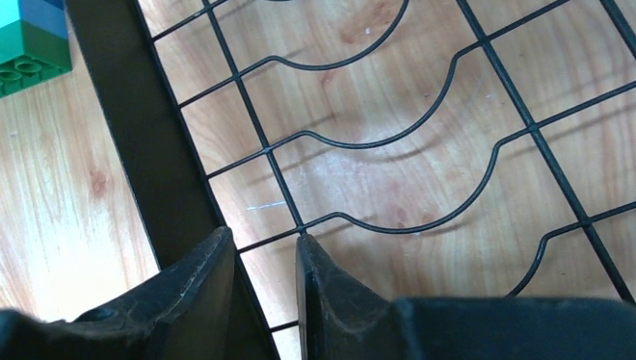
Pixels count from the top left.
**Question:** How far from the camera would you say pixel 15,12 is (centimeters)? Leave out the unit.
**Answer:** 20.5

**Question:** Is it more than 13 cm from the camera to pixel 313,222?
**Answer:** Yes

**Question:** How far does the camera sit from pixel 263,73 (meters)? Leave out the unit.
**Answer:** 0.201

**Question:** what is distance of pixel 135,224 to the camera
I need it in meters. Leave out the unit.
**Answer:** 0.217

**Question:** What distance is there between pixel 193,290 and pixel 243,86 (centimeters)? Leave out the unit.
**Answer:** 13.6

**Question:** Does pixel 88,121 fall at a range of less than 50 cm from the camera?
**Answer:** Yes

